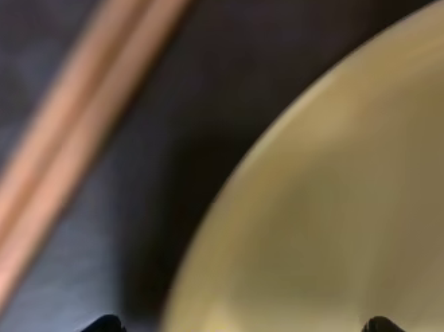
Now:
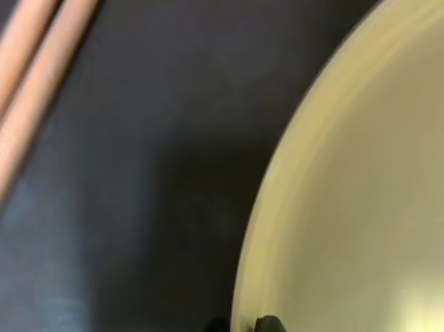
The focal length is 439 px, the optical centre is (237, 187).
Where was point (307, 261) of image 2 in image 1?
[418, 200]
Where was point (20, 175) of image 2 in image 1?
[144, 83]
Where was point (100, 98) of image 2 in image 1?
[232, 12]
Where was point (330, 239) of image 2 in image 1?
out of view
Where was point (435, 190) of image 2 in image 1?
out of view
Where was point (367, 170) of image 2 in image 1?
out of view
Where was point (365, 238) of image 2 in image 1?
out of view
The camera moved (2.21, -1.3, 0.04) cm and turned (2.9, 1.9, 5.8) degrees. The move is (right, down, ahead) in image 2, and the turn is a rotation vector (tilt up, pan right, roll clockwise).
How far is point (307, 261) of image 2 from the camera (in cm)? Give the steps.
In image 1: (418, 200)
Lens distortion: small
With the camera's turn undone = (418, 200) rotated by (-2.9, -1.9, -5.8) degrees = (403, 204)
Shift in x = 403 - 307 = 96 px
Pixels from centre = 403 - 237 = 166 px
Depth = (focal length · move right - pixels from centre · move ahead) / shift = (439 · 2.21 - 166 · 0.04) / 96 = (970.19 - 6.64) / 96 = 963.55 / 96 = 10.0 cm
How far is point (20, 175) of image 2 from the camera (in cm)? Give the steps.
In image 1: (144, 83)
Lens distortion: small
With the camera's turn undone = (144, 83) rotated by (-2.9, -1.9, -5.8) degrees = (121, 116)
Shift in x = 121 - 20 = 101 px
Pixels from centre = 121 - 237 = -116 px
Depth = (focal length · move right - pixels from centre · move ahead) / shift = (439 · 2.21 - (-116) · 0.04) / 101 = (970.19 - (-4.64)) / 101 = 974.83 / 101 = 9.7 cm
